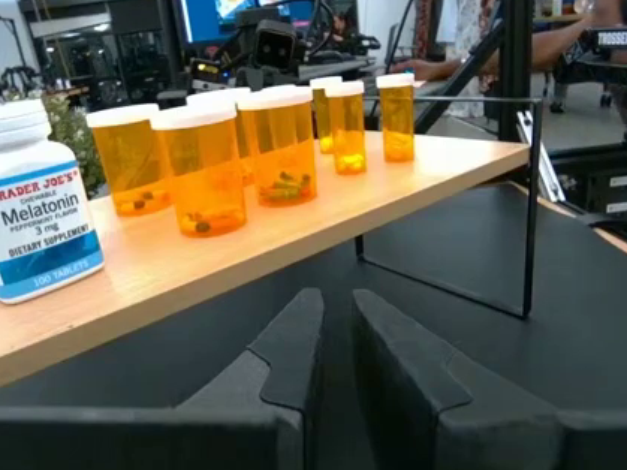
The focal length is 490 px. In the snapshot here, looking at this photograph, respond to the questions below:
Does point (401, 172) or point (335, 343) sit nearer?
point (401, 172)

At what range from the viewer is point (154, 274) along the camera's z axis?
0.713 ft

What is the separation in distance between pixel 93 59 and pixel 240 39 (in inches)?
138.24

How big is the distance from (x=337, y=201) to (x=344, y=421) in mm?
147

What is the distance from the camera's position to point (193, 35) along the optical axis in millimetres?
1360

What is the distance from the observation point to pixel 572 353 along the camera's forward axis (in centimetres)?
36.2

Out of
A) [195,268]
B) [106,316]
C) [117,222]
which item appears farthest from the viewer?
[117,222]

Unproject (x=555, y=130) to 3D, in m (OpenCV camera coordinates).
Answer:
(1.993, -0.858, 4.078)

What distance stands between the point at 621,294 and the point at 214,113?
38.3 cm

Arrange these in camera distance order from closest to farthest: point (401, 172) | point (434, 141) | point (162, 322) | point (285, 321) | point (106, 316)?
point (285, 321) → point (106, 316) → point (401, 172) → point (434, 141) → point (162, 322)

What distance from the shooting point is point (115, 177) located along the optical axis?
0.296 m

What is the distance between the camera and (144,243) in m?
0.256

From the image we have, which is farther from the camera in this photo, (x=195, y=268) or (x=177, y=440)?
(x=195, y=268)

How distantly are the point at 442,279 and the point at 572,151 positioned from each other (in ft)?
1.521

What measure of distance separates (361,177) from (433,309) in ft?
0.556

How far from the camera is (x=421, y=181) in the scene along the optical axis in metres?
0.309

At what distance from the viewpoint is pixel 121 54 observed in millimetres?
3460

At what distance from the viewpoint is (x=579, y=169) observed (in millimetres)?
764

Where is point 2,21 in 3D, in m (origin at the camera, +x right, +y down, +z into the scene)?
(-2.432, -1.666, 3.613)

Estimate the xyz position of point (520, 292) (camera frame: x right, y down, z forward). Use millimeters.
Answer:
(186, 52, 448)

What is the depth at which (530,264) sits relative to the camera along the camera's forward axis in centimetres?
39.3

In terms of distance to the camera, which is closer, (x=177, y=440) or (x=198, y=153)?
(x=177, y=440)

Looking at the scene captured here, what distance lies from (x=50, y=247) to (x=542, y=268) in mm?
440
